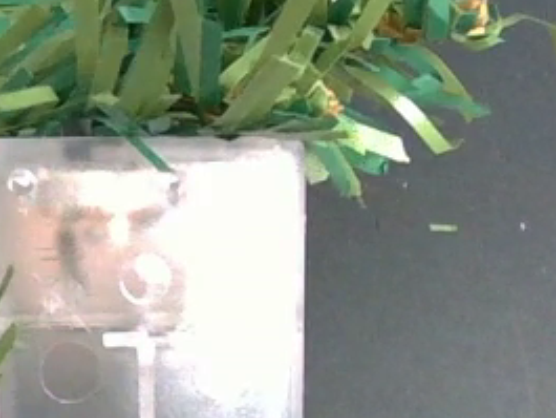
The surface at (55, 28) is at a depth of 9.7 centimetres.
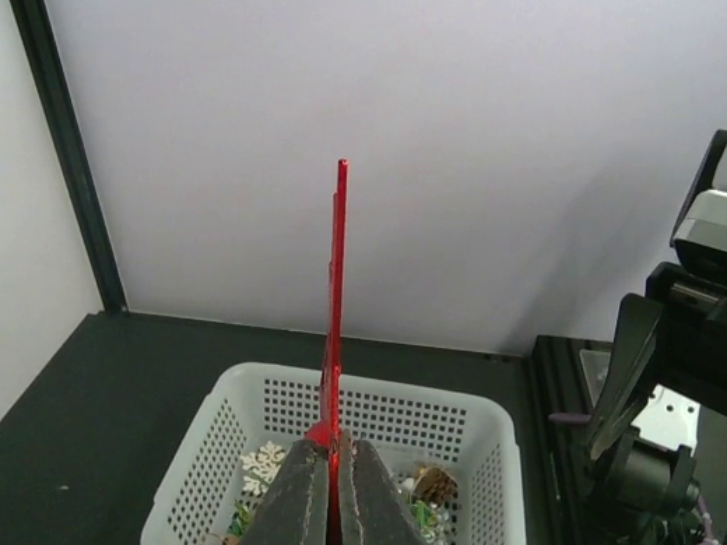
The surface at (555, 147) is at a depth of 72.1 centimetres.
